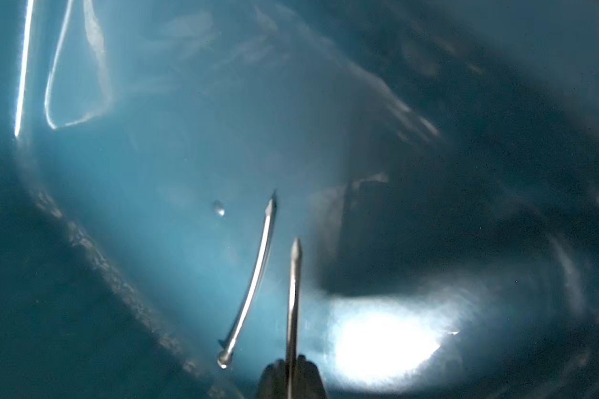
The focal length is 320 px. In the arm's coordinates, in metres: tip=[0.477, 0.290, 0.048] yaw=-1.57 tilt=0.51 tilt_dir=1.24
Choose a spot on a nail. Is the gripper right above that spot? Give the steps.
Nail: at (293, 293)
Spot straight below the gripper: (317, 325)
Offset right in the image ≈ -0.009 m
Offset up in the image ≈ 0.010 m
Image right, in the arm's axes = (cos(yaw), sin(yaw)) = (cos(-1.57), sin(-1.57)) = (0.001, -1.000)
Image up, in the arm's axes = (-sin(yaw), cos(yaw)) = (1.000, 0.001)
Move = offset right × image right + offset up × image up = -0.009 × (0.001, -1.000) + 0.010 × (1.000, 0.001) = (0.010, 0.009) m
Goal = tip + move = (0.477, 0.290) + (0.010, 0.009) = (0.487, 0.299) m
Distance to move = √(0.010² + 0.009²) = 0.013 m
Lined up (within 0.02 m)? 0.013 < 0.02, so yes
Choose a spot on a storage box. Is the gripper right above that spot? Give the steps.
Storage box: at (129, 145)
Spot straight below the gripper: (317, 325)
Offset right in the image ≈ -0.082 m
Offset up in the image ≈ 0.054 m
Image right, in the arm's axes = (cos(yaw), sin(yaw)) = (cos(-1.57), sin(-1.57)) = (0.001, -1.000)
Image up, in the arm's axes = (-sin(yaw), cos(yaw)) = (1.000, 0.001)
Move = offset right × image right + offset up × image up = -0.082 × (0.001, -1.000) + 0.054 × (1.000, 0.001) = (0.054, 0.082) m
Goal = tip + move = (0.477, 0.290) + (0.054, 0.082) = (0.531, 0.372) m
Distance to move = √(0.054² + 0.082²) = 0.098 m
Lined up (within 0.02 m)? 0.098 ≥ 0.02, so no
